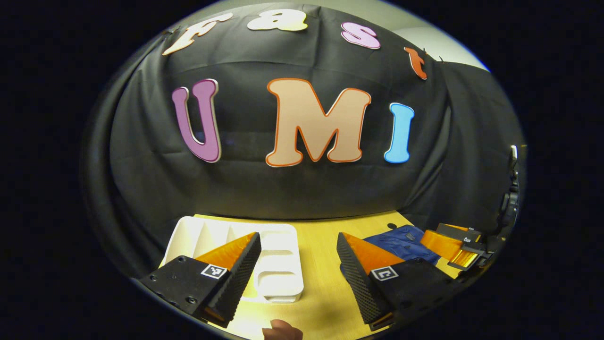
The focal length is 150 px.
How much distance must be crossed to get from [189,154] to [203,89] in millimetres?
257

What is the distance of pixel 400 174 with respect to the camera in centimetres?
59.6

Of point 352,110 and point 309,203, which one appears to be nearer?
point 352,110

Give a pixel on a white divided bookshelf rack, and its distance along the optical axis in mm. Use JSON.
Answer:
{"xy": [278, 274], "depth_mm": 283}

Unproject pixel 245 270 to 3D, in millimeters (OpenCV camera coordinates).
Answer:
(-45, 88, 90)

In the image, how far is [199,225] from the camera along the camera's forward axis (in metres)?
0.335

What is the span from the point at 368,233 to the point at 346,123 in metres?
0.563

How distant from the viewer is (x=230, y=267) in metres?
0.078

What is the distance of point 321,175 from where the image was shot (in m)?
0.515

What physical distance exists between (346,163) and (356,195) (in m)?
0.187

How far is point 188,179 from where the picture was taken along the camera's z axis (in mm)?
463

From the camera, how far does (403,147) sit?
20.98 inches

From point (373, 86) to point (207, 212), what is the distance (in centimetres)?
86.8

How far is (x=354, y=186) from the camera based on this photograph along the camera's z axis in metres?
0.572

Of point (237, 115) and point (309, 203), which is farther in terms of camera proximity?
point (309, 203)

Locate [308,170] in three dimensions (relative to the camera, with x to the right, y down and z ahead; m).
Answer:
(0.023, -0.010, 0.494)

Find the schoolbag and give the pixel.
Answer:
[405, 241]

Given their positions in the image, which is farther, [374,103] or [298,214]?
[298,214]

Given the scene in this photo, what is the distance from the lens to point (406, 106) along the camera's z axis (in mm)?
450
